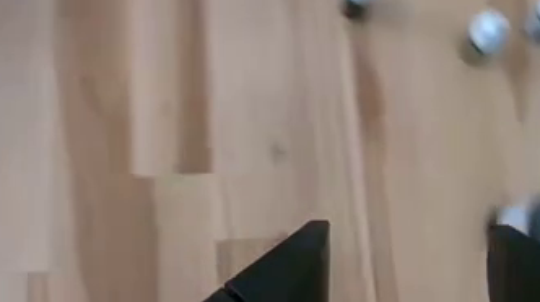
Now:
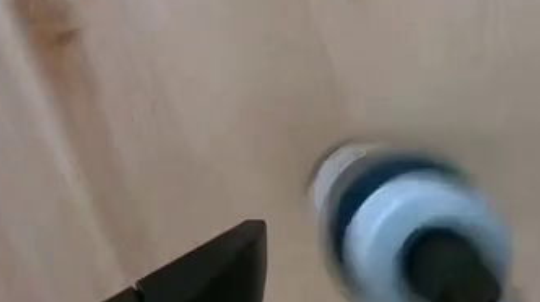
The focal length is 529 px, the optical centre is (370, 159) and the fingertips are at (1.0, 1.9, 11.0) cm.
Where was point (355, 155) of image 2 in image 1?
[510, 208]
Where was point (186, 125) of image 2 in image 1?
[422, 172]
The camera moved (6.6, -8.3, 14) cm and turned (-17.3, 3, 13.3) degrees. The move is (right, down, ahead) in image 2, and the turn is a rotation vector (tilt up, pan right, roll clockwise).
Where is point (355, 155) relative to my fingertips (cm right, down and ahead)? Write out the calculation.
Match in image 1: (510, 208)
Lens distortion: small
Without the rotation = (510, 208) rotated by (17.3, -3, -13.3) degrees = (473, 17)
Disparity in y = 17 - 155 = -138 px
Pixels from centre = 17 - 159 = -142 px
Depth = (focal length * move down - pixels from centre * move ahead) / disparity = (529 * (-8.3) - (-142) * 14) / (-138) = (-4390.7 - (-1988)) / (-138) = -2402.7 / (-138) = 17.4 cm
Right of the camera = (x - centre x) * depth / focal length = (355 - 370) * 17.4 / 529 = -0.5 cm
Down from the camera = (y - centre y) * depth / focal length = (155 - 159) * 17.4 / 529 = -0.1 cm
Offset = (right, down, depth) - fingertips = (-0.5, -0.1, 17.4) - (1.0, 1.9, 11.0) = (-1.5, -2.0, 6.4) cm
Would the fingertips close on that exact spot? no
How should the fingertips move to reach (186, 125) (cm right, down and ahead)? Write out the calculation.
Match in image 1: (422, 172)
Lens distortion: small
Without the rotation = (422, 172) rotated by (17.3, -3, -13.3) degrees = (378, 0)
Disparity in x = 378 - 186 = 192 px
Pixels from centre = 378 - 370 = 8 px
Depth = (focal length * move right - pixels from centre * move ahead) / disparity = (529 * 6.6 - 8 * 14) / 192 = (3491.4 - 112) / 192 = 3379.4 / 192 = 17.6 cm
Right of the camera = (x - centre x) * depth / focal length = (186 - 370) * 17.6 / 529 = -6.1 cm
Down from the camera = (y - centre y) * depth / focal length = (125 - 159) * 17.6 / 529 = -1.1 cm
Offset = (right, down, depth) - fingertips = (-6.1, -1.1, 17.6) - (1.0, 1.9, 11.0) = (-7.1, -3.0, 6.6) cm
Would the fingertips close on that exact spot? no
